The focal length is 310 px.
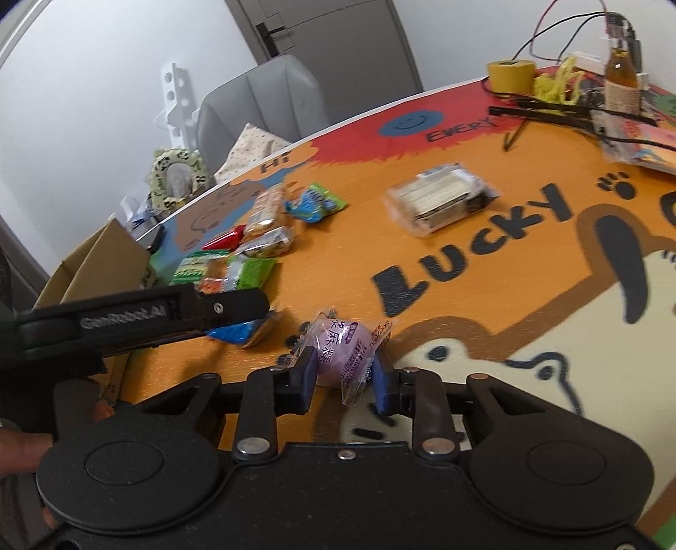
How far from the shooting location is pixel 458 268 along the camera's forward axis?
19.5 centimetres

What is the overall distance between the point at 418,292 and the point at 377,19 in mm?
1900

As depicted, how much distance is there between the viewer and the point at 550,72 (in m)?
0.408

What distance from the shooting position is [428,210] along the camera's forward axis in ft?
0.700

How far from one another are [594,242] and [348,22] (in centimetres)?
186.2

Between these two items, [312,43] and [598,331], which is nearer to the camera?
[598,331]

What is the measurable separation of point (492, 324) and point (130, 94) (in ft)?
6.941

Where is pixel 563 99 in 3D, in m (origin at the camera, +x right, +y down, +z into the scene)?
(0.267, -0.222, 0.274)

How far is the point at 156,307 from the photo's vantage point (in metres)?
0.100

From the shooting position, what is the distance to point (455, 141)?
12.35 inches

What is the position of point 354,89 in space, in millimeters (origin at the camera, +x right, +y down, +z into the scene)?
(41, -1132, 1639)

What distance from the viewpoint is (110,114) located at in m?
1.330

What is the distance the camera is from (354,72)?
61.69 inches

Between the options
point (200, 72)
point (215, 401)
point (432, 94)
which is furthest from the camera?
point (200, 72)

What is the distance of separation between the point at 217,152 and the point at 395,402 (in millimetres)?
1055

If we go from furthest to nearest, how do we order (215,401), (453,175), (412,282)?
(453,175) > (412,282) > (215,401)

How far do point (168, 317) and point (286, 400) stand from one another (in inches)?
2.17

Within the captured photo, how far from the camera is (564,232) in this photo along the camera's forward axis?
0.179 metres

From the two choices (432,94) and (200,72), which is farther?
(200,72)

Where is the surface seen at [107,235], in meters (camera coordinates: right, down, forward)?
(-0.269, -0.049, 0.277)

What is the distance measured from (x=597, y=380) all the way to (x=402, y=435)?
10.3 centimetres

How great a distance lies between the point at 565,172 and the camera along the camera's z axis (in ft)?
0.710

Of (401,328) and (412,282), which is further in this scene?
(412,282)
